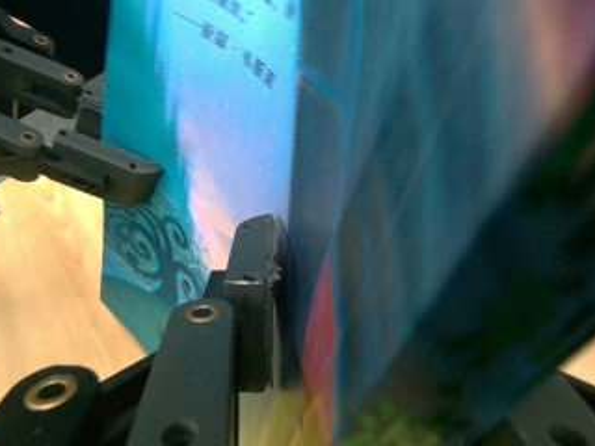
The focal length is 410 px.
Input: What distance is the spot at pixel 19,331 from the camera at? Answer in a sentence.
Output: Seen from the camera, the spot at pixel 19,331 lies at a depth of 27.3cm.
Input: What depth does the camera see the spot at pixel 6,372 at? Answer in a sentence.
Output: The z-distance from the camera to the spot at pixel 6,372 is 25.7cm.
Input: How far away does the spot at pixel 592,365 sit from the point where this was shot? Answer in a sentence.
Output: From where the picture was taken, the spot at pixel 592,365 is about 21.7cm away.
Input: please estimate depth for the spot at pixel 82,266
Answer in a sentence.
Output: Along the camera's viewing axis, the spot at pixel 82,266 is 29.6cm out.
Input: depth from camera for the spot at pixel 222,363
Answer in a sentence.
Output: The spot at pixel 222,363 appears at a camera distance of 6.1cm.
